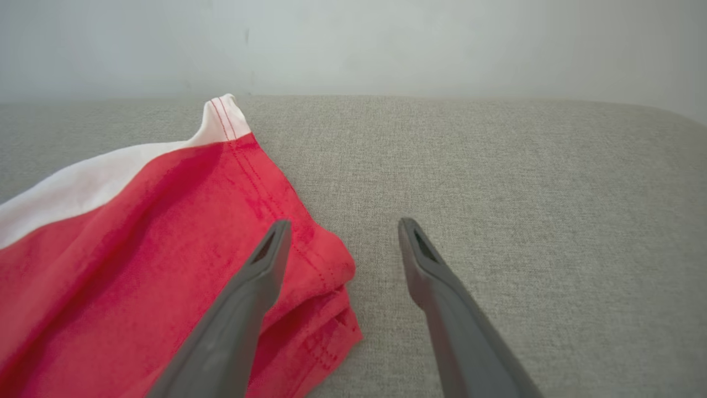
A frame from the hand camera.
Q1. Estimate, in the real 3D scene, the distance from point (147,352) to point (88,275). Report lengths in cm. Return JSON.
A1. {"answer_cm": 5.5}

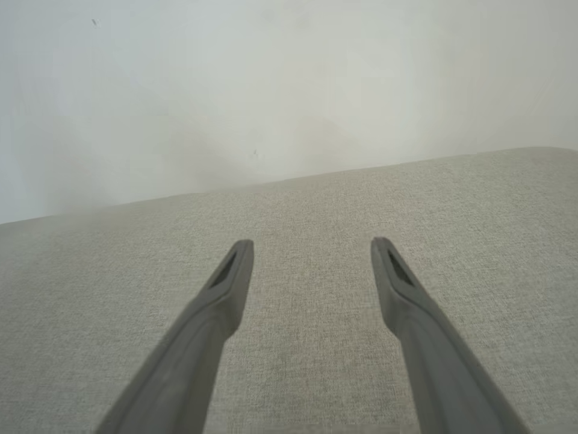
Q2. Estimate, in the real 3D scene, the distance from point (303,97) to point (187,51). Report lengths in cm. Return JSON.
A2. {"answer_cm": 19.7}

